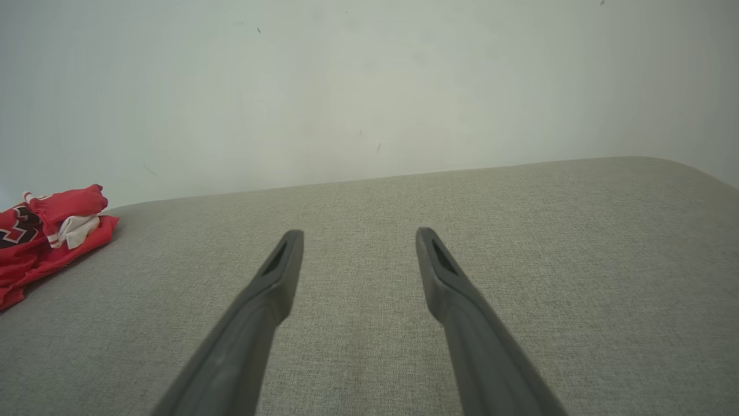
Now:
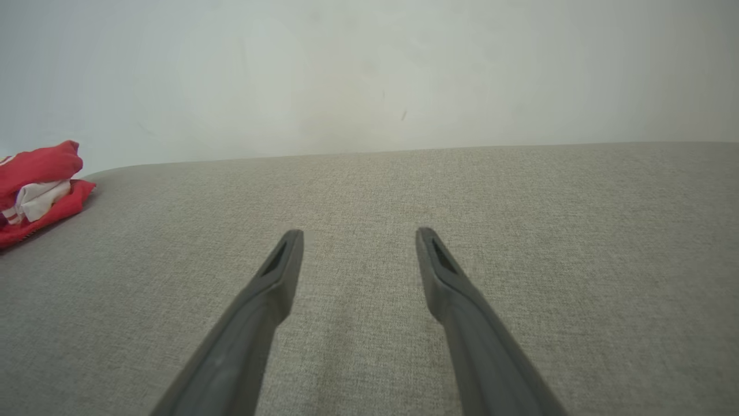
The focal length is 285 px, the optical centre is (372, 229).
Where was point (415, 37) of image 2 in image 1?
[381, 89]
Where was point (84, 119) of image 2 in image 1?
[91, 162]
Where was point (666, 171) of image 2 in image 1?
[566, 183]
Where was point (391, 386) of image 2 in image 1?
[370, 327]
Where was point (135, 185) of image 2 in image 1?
[155, 217]
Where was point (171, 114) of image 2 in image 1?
[175, 155]
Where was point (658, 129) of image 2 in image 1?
[579, 148]
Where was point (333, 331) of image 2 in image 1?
[332, 302]
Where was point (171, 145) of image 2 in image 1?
[173, 182]
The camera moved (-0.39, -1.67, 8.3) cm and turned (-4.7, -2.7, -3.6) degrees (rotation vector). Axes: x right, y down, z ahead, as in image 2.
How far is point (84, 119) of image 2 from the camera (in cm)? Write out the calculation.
Same point in image 1: (91, 162)
Lens distortion: too large to triangulate
Estimated depth ≈ 61.4 cm
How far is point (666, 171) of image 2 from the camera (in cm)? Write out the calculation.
Same point in image 1: (566, 183)
Lens distortion: too large to triangulate
Estimated depth ≈ 23.6 cm
